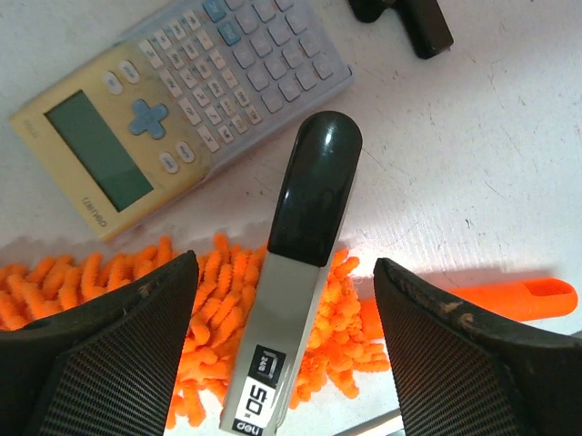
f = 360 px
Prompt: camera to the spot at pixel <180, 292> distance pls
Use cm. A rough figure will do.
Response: 13 centimeters.

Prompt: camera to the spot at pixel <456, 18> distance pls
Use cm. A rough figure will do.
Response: 21 centimeters.

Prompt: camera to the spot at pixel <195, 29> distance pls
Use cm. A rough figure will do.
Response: 18 centimeters.

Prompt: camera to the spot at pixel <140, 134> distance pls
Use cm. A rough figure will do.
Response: 18 centimeters.

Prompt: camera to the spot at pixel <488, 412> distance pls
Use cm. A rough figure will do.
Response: 7 centimeters.

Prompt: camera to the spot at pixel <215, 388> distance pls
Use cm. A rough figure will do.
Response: 19 centimeters.

